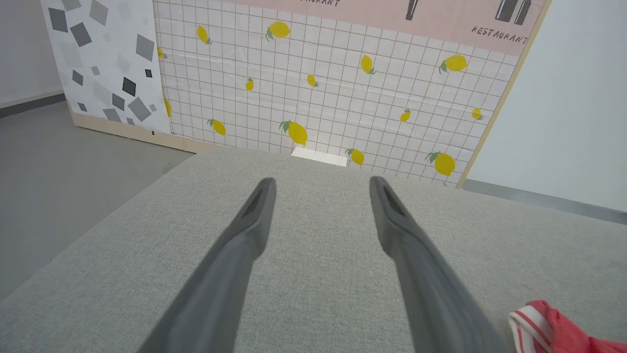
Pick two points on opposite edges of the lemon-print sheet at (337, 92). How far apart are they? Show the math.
Physical size ≈ 126.6 cm
Edge pixels: (160, 61), (489, 120)
Apparent size = √((489 - 160)² + (120 - 61)²) = 334 px
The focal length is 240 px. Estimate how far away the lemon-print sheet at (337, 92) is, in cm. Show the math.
Distance = focal length × physical size / apparent size = 240 × 126.6 / 334 = 91.0 cm
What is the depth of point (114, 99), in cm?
106.1
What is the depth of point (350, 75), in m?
0.84
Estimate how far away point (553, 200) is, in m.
1.11
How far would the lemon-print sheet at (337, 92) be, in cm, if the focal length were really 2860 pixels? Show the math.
Distance = focal length × physical size / apparent size = 2860 × 126.6 / 334 = 1084.1 cm
